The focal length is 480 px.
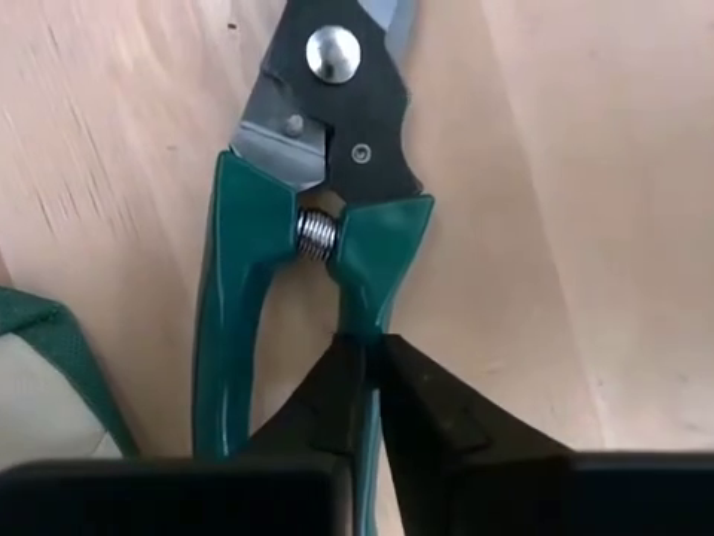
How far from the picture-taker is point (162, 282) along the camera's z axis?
0.400 feet

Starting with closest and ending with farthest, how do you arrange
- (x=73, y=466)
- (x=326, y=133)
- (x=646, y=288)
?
(x=73, y=466)
(x=326, y=133)
(x=646, y=288)

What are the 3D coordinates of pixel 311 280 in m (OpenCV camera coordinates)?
(-0.012, 0.003, 0.122)

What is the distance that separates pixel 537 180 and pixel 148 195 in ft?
0.319

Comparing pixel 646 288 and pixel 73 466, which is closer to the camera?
pixel 73 466

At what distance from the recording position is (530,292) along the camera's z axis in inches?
4.89

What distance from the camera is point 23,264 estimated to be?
0.395 ft

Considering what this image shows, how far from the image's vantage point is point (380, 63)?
0.102m

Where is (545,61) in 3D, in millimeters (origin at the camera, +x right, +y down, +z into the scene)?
(45, -49, 117)

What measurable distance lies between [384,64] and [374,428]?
76 millimetres

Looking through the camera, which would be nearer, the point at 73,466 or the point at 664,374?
the point at 73,466

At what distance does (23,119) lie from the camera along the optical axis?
116 mm

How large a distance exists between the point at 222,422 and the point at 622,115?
0.118 metres

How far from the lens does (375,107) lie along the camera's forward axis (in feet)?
0.338

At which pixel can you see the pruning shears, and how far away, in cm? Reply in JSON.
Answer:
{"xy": [290, 224], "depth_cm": 10.1}

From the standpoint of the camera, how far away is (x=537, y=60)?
0.383 feet

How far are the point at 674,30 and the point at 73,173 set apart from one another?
5.89 inches

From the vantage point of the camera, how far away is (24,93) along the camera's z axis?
4.52 inches
